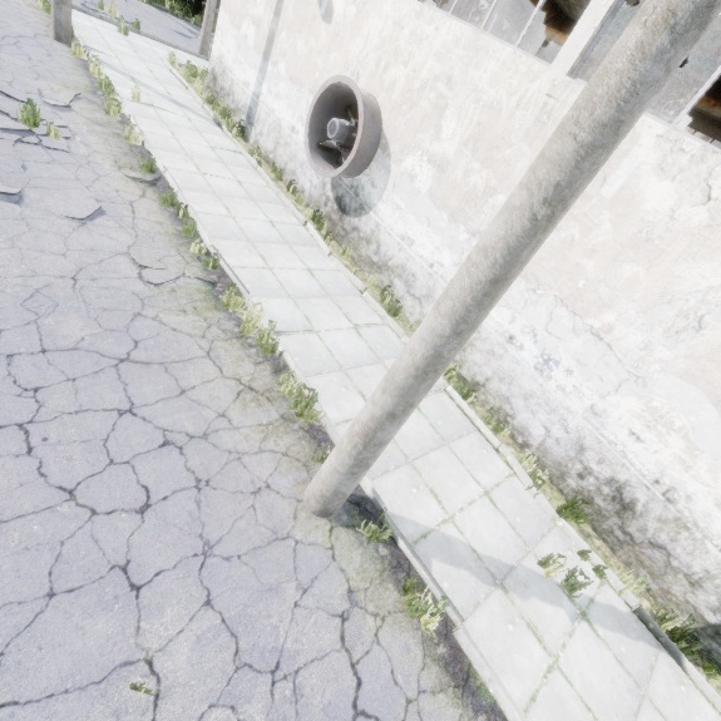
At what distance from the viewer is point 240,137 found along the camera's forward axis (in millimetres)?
13682

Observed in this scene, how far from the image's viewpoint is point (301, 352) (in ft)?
23.2

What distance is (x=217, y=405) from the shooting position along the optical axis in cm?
554

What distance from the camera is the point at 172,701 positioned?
3360mm

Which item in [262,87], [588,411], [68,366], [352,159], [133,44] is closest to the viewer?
[68,366]

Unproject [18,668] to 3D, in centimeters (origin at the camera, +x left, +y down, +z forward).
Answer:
(255, 229, 314)

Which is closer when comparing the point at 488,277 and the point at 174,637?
the point at 488,277

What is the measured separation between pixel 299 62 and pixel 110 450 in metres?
11.5

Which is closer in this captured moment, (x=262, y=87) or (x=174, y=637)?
(x=174, y=637)

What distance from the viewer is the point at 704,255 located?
17.7 feet

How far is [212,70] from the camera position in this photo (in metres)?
14.7

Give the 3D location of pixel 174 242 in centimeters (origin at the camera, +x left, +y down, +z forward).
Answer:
(353, -227, 772)

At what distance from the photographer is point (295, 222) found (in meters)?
10.7

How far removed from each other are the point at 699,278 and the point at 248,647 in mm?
7126

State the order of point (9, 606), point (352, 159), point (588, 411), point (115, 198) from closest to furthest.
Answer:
point (9, 606) < point (588, 411) < point (115, 198) < point (352, 159)

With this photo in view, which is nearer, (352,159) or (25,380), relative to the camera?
(25,380)

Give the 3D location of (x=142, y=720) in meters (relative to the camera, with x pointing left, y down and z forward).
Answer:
(1.67, 2.76, 3.22)

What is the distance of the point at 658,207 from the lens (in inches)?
224

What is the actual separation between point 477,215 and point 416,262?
1737 millimetres

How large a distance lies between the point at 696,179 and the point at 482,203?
332cm

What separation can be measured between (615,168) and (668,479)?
487 cm

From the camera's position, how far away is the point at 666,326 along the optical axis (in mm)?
5825

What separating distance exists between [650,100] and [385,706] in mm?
5296
